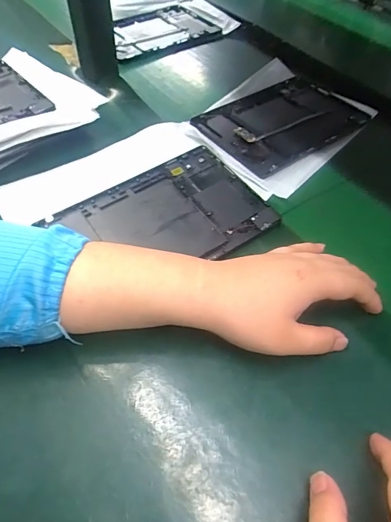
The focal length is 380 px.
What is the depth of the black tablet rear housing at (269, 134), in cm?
56.9
